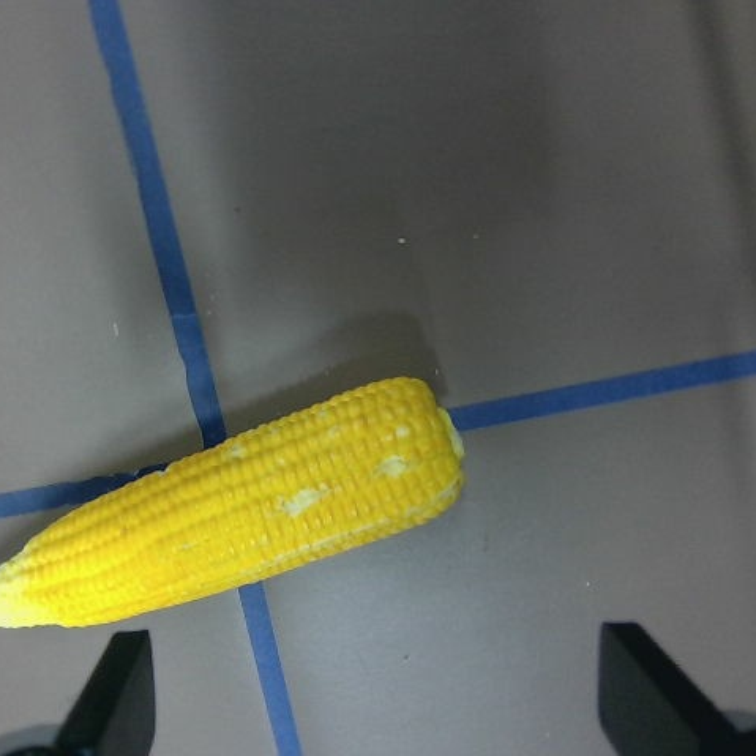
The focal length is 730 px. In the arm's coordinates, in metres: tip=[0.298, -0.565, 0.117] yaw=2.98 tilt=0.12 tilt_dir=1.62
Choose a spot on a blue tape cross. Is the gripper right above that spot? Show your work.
Blue tape cross: at (280, 717)
Going straight down, the gripper lands at: (348, 506)
Error right in the image ≈ -0.027 m
Error up in the image ≈ -0.117 m
Image right, in the arm's axes = (cos(yaw), sin(yaw)) = (cos(2.98), sin(2.98)) = (-0.987, 0.161)
Image up, in the arm's axes = (-sin(yaw), cos(yaw)) = (-0.161, -0.987)
Move = error right · image right + error up · image up = -0.027 · (-0.987, 0.161) + (-0.117) · (-0.161, -0.987) = (0.045, 0.111) m
Goal = tip + move = (0.298, -0.565) + (0.045, 0.111) = (0.343, -0.454) m
Distance to move = √(0.045² + 0.111²) = 0.120 m
Lined up (within 0.02 m)? 0.120 ≥ 0.02, so no
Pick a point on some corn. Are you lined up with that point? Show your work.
Corn: at (357, 467)
Going straight down, the gripper lands at: (348, 506)
Error right in the image ≈ 0.003 m
Error up in the image ≈ 0.013 m
Image right, in the arm's axes = (cos(yaw), sin(yaw)) = (cos(2.98), sin(2.98)) = (-0.987, 0.161)
Image up, in the arm's axes = (-sin(yaw), cos(yaw)) = (-0.161, -0.987)
Move = error right · image right + error up · image up = 0.003 · (-0.987, 0.161) + 0.013 · (-0.161, -0.987) = (-0.005, -0.012) m
Goal = tip + move = (0.298, -0.565) + (-0.005, -0.012) = (0.293, -0.577) m
Distance to move = √((-0.005)² + (-0.012)²) = 0.013 m
Lined up (within 0.02 m)? 0.013 < 0.02, so yes
